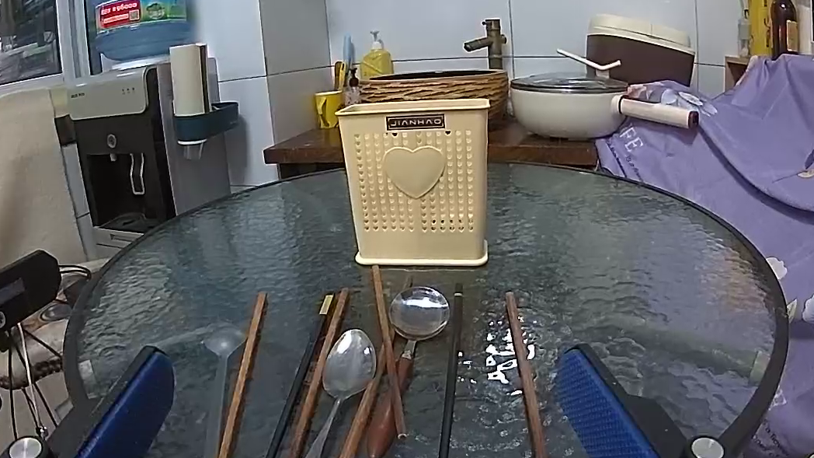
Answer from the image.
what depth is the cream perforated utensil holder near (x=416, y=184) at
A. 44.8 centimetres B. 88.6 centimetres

A

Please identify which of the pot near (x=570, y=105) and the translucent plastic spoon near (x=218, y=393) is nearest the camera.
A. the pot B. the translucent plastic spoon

B

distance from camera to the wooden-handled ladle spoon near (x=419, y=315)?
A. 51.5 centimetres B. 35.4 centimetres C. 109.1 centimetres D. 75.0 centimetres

B

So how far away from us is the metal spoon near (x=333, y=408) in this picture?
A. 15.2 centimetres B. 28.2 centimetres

B

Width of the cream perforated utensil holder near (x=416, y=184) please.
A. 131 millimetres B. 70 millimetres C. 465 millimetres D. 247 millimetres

A

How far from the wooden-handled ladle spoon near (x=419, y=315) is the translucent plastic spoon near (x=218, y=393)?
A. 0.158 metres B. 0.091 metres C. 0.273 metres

A

